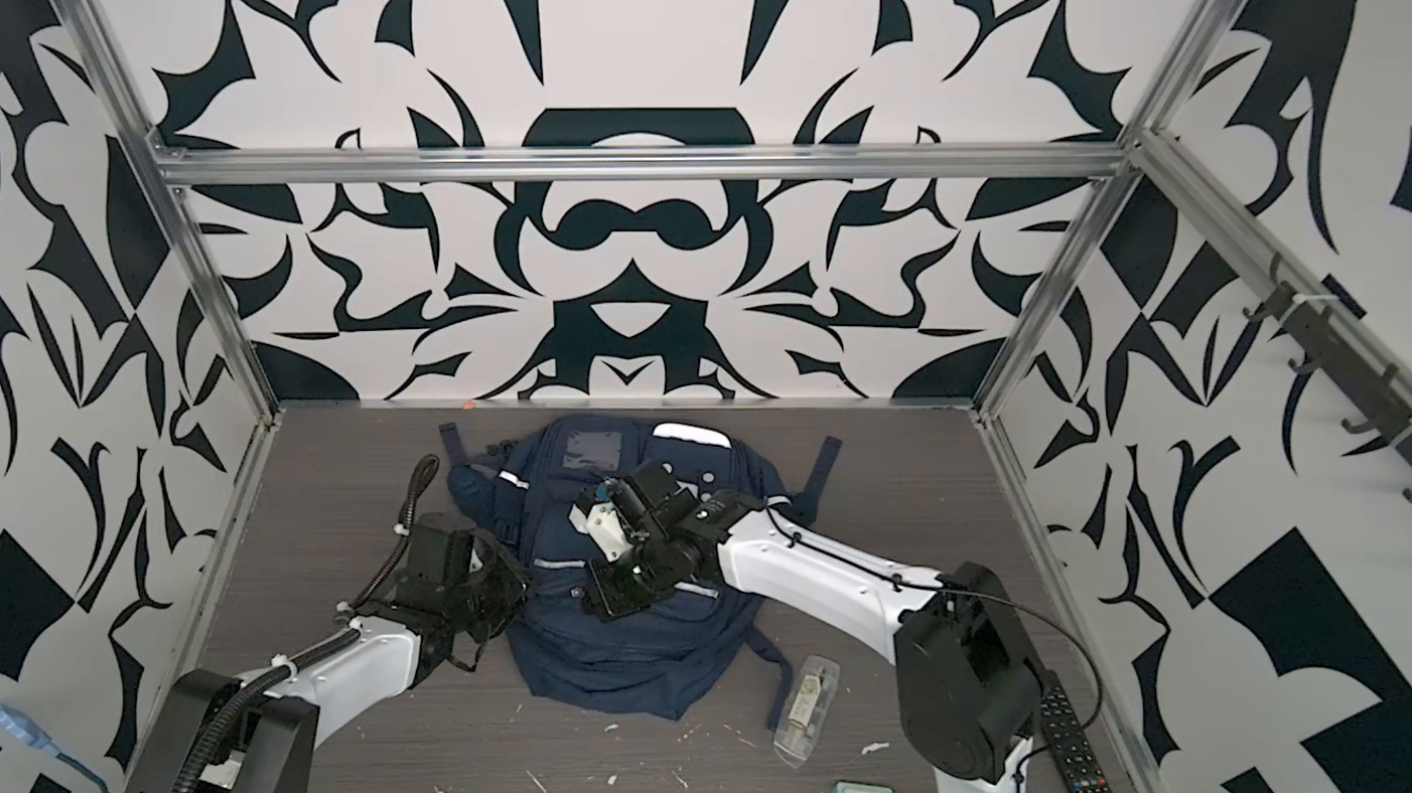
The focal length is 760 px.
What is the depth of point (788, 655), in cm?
95.3
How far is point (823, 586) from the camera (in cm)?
59.0
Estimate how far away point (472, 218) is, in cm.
103.5
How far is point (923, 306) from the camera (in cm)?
116.0
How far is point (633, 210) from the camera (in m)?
1.034
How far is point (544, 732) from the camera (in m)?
0.901
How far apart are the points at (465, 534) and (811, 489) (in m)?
0.603
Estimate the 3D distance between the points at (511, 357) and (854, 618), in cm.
77.6
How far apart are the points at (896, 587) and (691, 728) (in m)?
0.424
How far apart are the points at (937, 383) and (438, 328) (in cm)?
81.9
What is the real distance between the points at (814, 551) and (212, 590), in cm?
86.2
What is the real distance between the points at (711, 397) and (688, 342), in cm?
12.2
